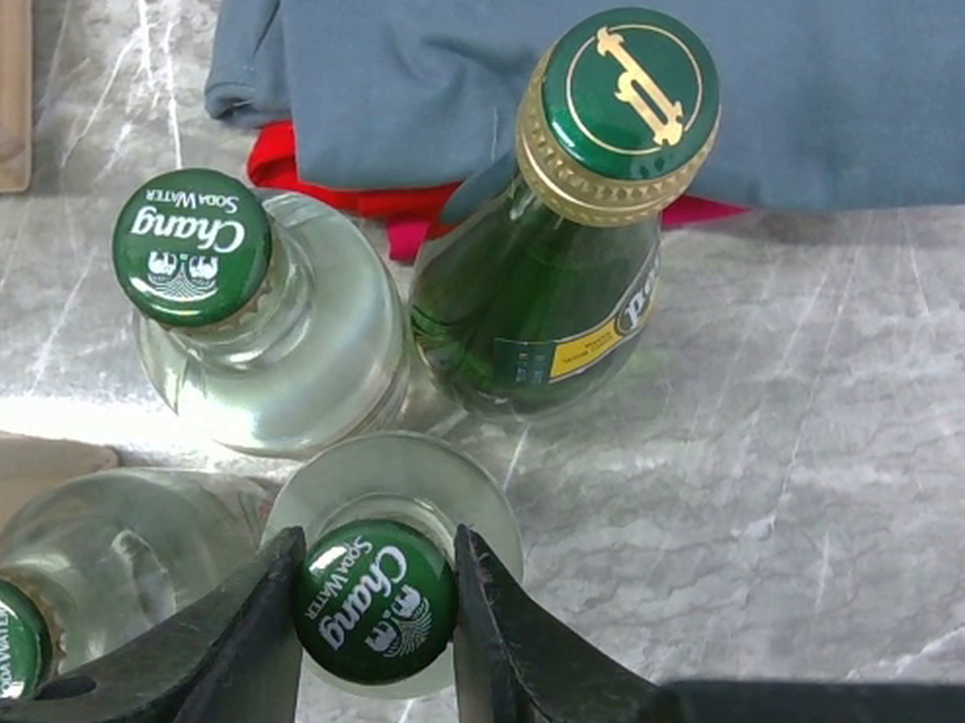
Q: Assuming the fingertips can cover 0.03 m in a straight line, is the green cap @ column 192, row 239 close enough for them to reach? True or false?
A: false
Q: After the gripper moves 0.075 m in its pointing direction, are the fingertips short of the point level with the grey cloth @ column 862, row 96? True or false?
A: true
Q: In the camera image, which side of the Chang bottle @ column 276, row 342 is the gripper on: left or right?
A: right
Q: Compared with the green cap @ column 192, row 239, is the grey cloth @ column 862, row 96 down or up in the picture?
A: up
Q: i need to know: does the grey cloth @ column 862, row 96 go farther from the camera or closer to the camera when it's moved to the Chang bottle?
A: closer
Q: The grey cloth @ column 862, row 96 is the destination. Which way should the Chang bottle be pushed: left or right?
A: right
